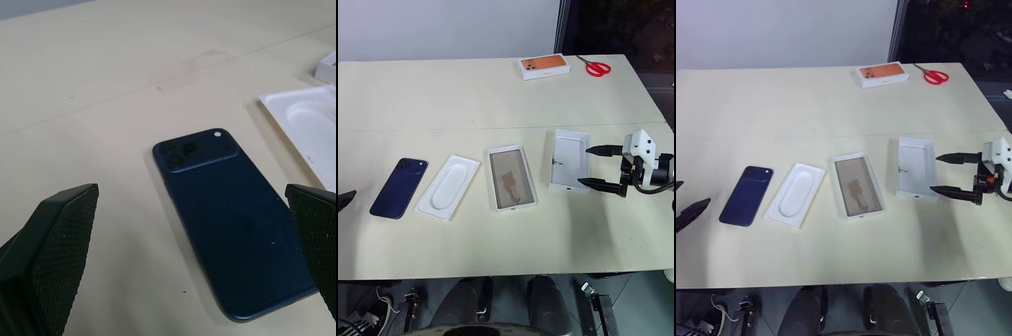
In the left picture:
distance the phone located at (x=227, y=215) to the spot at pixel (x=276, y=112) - 14cm.
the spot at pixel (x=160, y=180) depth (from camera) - 22cm.
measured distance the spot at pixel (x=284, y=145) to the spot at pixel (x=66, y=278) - 22cm.
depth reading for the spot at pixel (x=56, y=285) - 7cm.
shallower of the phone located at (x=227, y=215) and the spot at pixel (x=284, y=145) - The phone located at (x=227, y=215).
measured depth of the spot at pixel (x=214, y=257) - 17cm.
